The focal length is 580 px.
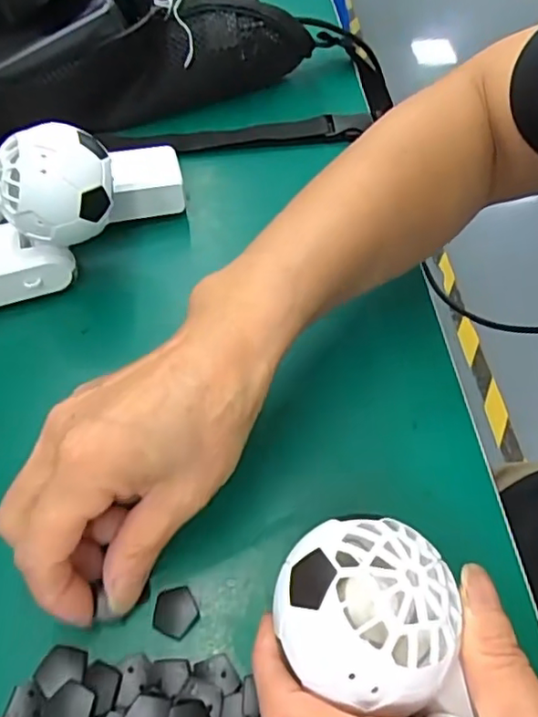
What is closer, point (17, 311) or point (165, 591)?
point (165, 591)

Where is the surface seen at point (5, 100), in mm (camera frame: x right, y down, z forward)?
(-192, -188, 416)

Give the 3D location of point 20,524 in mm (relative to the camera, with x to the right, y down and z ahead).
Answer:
(-95, 63, 226)

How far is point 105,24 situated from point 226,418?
1.074 feet

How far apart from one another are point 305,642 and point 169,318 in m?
0.21

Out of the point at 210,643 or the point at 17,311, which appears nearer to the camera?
the point at 210,643

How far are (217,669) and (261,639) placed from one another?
0.128ft

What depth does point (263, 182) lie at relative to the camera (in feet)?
1.38

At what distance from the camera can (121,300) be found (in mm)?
351

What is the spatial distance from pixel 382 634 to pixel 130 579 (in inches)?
4.25

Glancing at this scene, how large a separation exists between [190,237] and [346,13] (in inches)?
86.75

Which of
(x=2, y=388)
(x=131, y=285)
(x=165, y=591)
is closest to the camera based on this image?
(x=165, y=591)

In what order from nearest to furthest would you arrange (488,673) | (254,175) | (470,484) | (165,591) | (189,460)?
(488,673) < (189,460) < (165,591) < (470,484) < (254,175)

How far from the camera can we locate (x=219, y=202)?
0.40m

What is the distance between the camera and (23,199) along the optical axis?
0.955 ft

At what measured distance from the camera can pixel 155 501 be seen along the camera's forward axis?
0.23 m

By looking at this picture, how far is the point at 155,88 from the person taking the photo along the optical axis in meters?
0.43

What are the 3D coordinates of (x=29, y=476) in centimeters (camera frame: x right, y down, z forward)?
(-9.2, 4.5, 22.7)

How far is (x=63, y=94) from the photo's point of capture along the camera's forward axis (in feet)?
1.38

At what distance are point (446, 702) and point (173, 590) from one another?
0.12 metres

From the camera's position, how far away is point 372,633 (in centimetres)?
17.8

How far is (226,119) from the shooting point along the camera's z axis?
45.6cm

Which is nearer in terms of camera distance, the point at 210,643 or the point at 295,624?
the point at 295,624
